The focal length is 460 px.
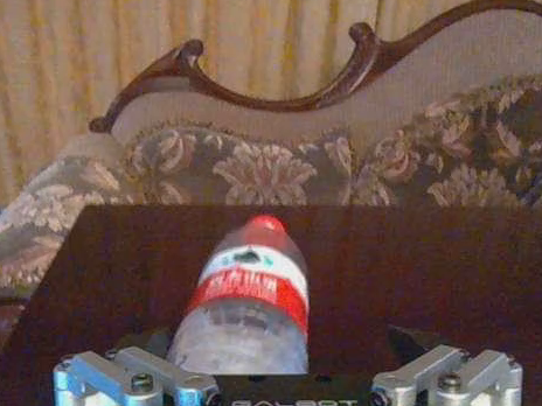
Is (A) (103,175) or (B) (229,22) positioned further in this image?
(B) (229,22)

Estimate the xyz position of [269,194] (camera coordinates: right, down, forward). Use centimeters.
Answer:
(-0.6, -2.5, 137.9)

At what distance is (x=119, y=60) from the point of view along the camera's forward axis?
6.508ft

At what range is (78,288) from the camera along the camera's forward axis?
0.325 metres

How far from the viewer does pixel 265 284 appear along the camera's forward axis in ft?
0.750

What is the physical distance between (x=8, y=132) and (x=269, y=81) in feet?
3.839

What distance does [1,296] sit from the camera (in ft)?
2.362

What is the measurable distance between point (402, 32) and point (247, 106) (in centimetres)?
95.8

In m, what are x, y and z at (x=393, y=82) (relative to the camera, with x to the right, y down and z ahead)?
(0.419, -0.415, 1.620)

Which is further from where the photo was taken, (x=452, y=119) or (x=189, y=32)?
(x=189, y=32)

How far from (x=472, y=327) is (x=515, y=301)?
5.5 centimetres

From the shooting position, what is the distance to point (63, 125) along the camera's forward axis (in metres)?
2.054

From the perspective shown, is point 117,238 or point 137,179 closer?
point 117,238

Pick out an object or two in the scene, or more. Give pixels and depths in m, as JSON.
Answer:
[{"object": "bottle", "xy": [245, 294], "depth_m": 0.217}]

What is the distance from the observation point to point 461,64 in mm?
1589

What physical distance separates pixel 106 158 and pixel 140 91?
12.37 inches

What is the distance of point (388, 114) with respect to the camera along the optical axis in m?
1.603

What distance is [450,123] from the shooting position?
1.449m
